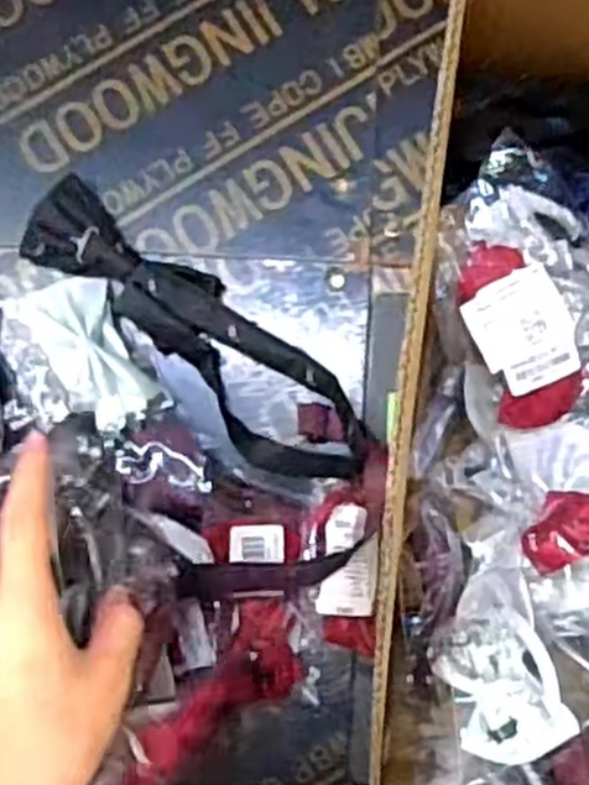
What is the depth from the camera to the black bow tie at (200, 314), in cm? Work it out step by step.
Edges: (44, 195), (356, 476)
Actual span parallel to the image plane ≈ 23.9 cm
Span in pixels = sqrt((356 - 44)^2 + (476 - 195)^2) = 420 px
Focal length ≈ 940 px
Depth = focal length * actual span / span in pixels = 940 * 23.9 / 420 = 53.5 cm
